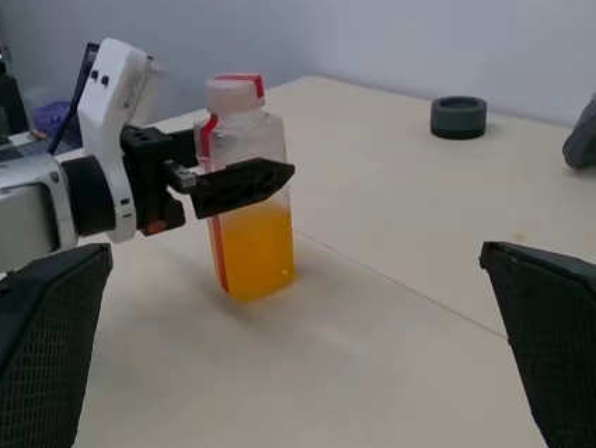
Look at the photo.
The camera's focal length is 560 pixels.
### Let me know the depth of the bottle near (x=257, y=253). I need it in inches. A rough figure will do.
16 in

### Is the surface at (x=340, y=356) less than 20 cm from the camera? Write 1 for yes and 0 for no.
0

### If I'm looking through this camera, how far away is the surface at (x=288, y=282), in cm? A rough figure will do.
42 cm

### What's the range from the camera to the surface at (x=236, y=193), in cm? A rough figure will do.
34 cm

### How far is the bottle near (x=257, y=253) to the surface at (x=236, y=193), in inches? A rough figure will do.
3 in

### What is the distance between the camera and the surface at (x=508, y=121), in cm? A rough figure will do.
71 cm

